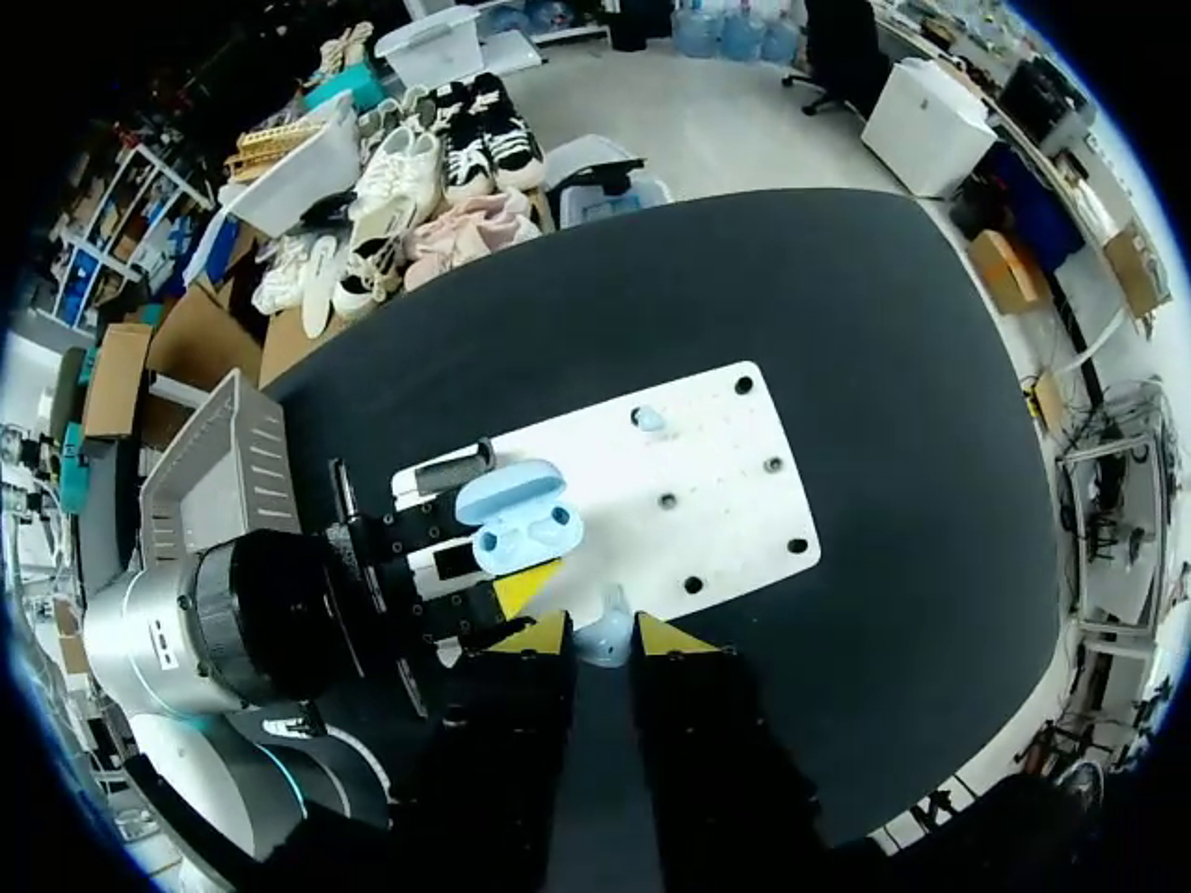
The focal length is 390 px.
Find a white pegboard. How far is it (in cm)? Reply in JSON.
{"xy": [721, 456], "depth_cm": 26.6}
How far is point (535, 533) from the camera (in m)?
0.16
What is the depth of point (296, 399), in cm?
31.6
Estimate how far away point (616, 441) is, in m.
0.27
